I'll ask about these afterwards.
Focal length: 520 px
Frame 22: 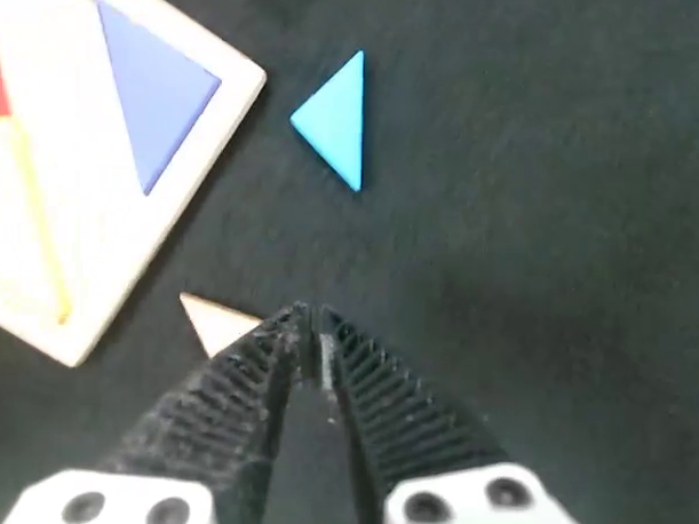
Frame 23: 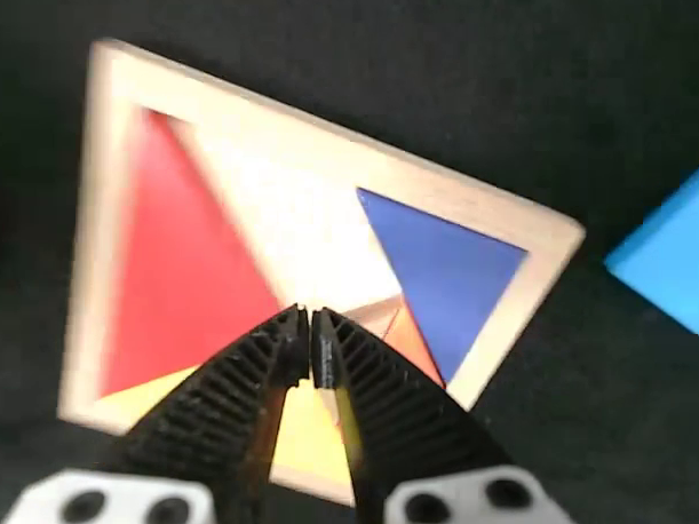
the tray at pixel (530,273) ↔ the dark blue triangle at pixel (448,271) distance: 1 in
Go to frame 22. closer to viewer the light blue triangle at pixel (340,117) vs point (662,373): the light blue triangle at pixel (340,117)
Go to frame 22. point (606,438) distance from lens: 8 in
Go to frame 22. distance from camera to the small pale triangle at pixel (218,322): 7 in
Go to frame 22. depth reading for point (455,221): 8 in
